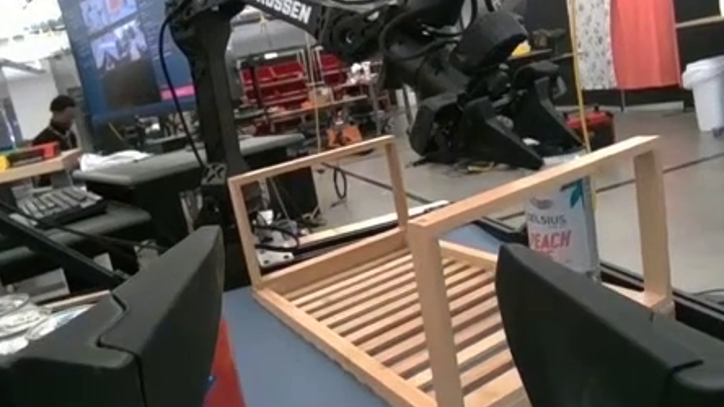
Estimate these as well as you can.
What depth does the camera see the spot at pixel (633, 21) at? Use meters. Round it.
About 5.42 m.
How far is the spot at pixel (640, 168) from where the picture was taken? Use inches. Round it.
About 18 in.
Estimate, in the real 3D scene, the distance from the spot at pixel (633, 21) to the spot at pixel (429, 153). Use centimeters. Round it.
About 586 cm.
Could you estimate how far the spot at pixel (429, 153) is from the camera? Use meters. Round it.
About 0.51 m.
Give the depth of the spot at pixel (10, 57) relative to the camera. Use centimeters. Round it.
About 447 cm.
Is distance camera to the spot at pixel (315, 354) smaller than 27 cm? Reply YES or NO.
NO.
